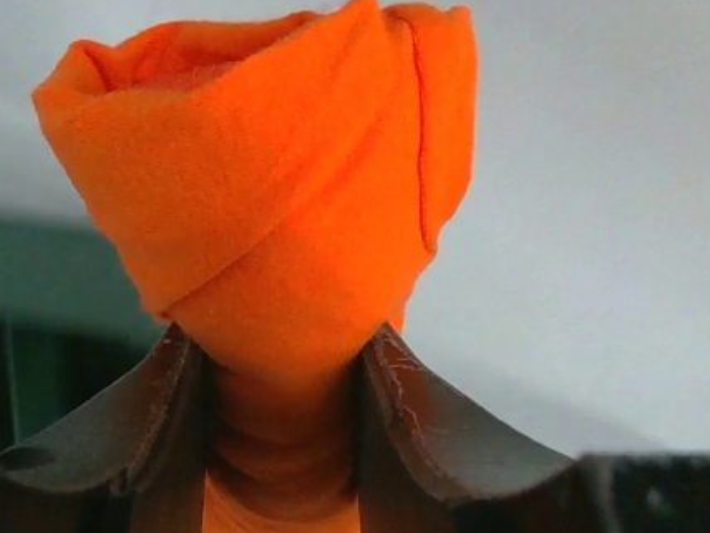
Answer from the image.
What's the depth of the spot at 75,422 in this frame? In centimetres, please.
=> 8.4 centimetres
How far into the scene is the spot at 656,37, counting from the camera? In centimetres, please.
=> 25.2 centimetres
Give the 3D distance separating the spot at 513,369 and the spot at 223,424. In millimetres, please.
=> 227 millimetres
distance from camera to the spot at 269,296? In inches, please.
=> 4.1 inches
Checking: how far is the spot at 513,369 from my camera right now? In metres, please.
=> 0.319 metres
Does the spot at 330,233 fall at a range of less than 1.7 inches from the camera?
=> no
